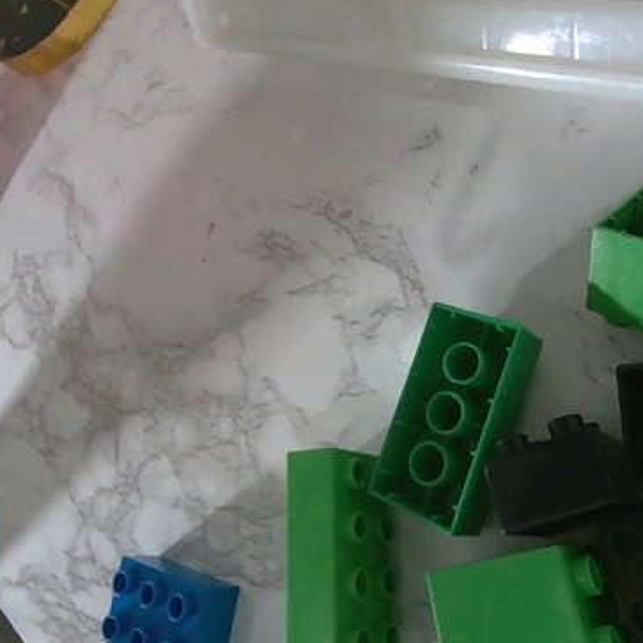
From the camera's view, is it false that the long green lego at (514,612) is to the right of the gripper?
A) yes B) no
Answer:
B)
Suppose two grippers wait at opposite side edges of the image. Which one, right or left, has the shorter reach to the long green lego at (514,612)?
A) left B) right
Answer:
B)
